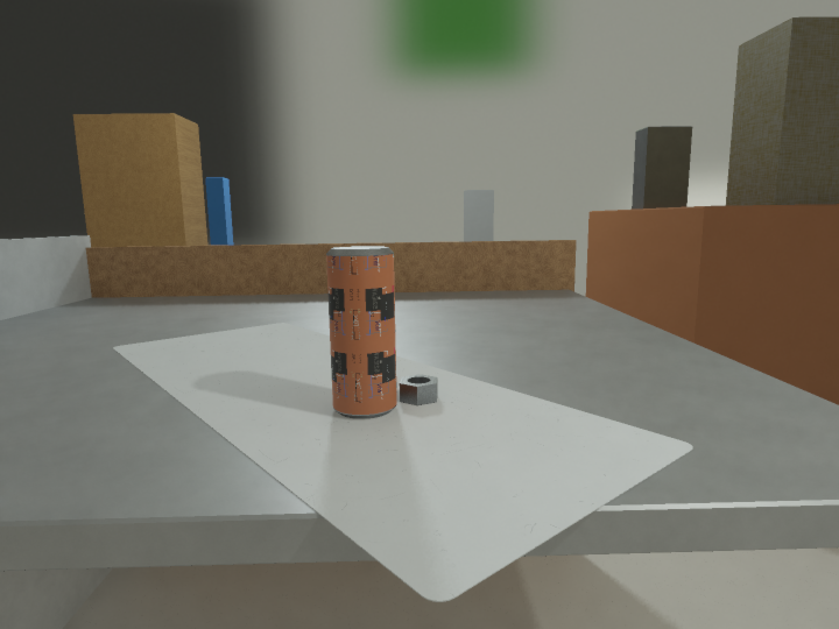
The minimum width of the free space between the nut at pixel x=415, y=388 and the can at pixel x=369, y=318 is 6 millimetres.
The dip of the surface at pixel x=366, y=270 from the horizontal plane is 90°.
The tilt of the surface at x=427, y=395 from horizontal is 90°.
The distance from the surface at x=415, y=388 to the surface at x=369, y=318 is 81 millimetres.
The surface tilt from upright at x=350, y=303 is 0°.
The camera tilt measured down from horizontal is 10°.
